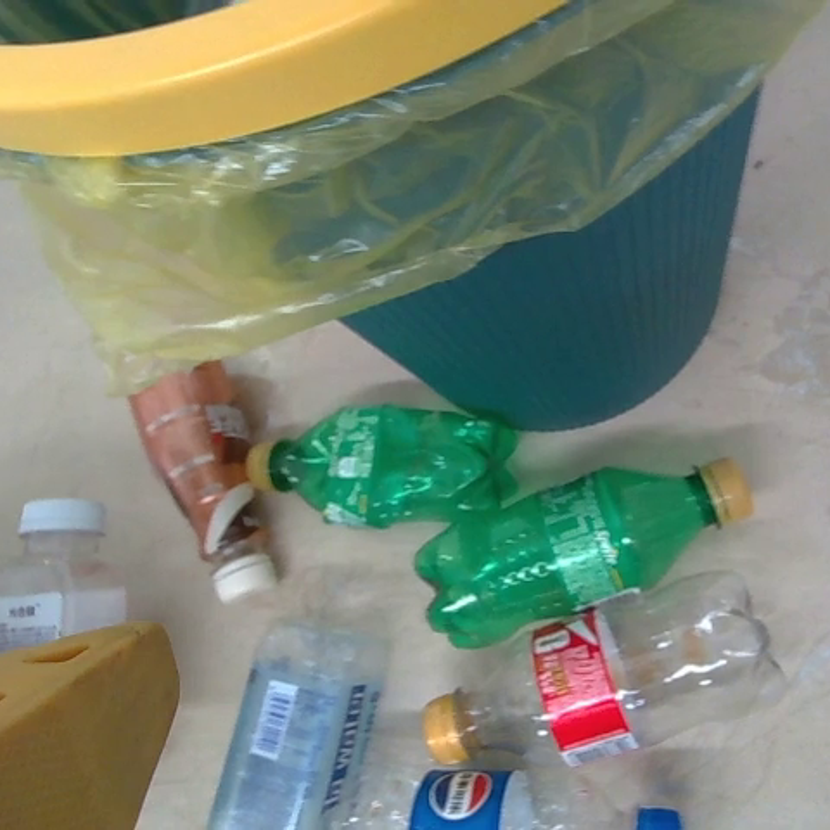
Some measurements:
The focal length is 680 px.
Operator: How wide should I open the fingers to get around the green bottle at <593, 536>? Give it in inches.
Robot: 2.1 inches
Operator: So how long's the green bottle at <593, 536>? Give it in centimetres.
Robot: 15.3 centimetres
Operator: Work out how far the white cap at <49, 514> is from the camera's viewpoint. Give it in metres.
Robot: 0.367 metres
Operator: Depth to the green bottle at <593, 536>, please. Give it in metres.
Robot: 0.301 metres
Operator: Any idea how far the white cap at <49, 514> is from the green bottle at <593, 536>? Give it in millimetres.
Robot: 294 millimetres
